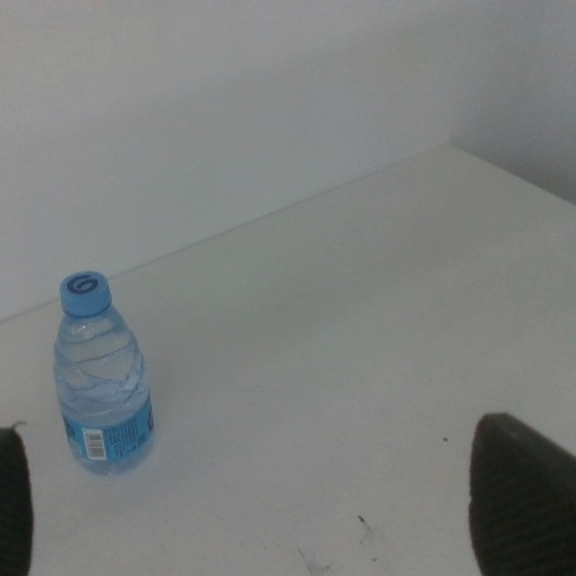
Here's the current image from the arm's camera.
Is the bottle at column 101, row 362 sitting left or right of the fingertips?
Left.

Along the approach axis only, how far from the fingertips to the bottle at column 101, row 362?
329 mm.

